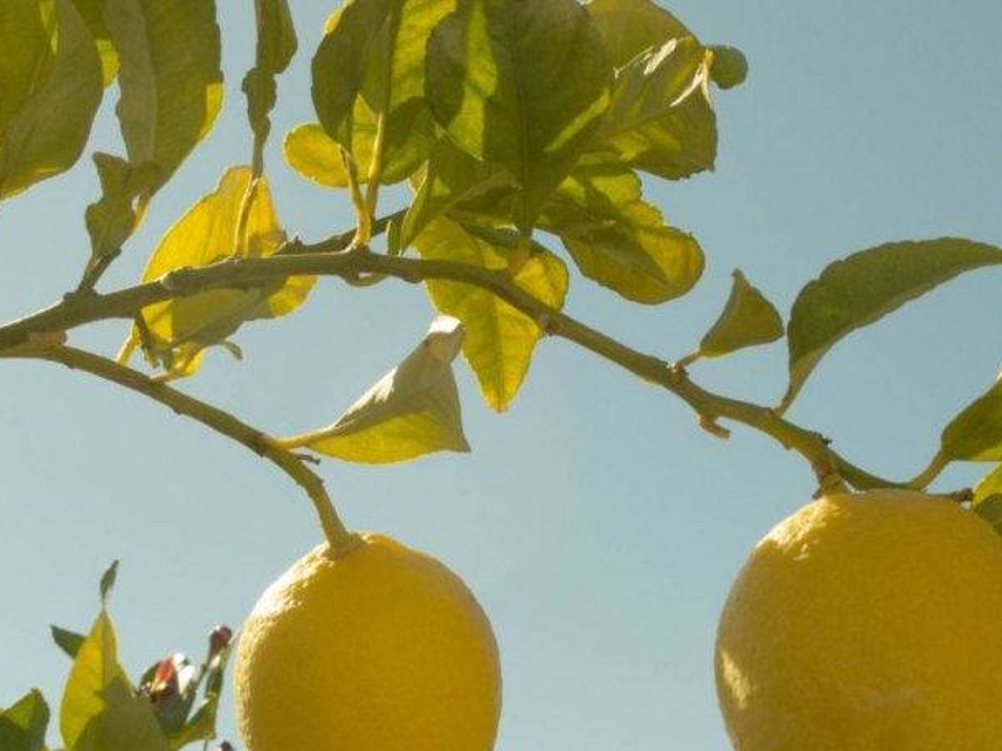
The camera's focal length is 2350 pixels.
Could you estimate how far the green leaf near column 873, row 293 is from the camera? (Unit: cm) Round it.
53 cm.
Give me the range from the camera to the ripe lemon near column 885, row 669. (Unit: cm) Round it.
49 cm.
Tell me the distance from the viewpoint to the point at column 427, row 642. (Unit: cm) Round it.
54 cm.
From this vantage point, how far off is the point at column 758, row 705? (Unit: cm) Round it.
50 cm.
How far do you reckon the point at column 427, row 642 is from the ripe lemon near column 885, row 669? (Unit: cm) Round it.
11 cm.
What's the distance to the point at column 827, row 326 from the camera position? (Unit: cm) Round it.
53 cm.
Along the viewing direction, how far away is the point at column 969, row 674? (Unit: cm) Round it.
49 cm.
